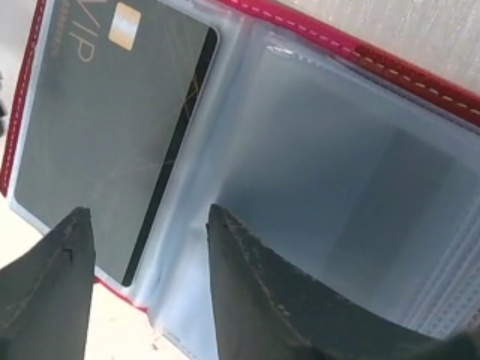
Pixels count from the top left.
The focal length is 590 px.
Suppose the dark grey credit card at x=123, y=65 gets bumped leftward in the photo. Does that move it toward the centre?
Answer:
no
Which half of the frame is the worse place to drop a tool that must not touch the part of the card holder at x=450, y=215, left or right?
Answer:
right
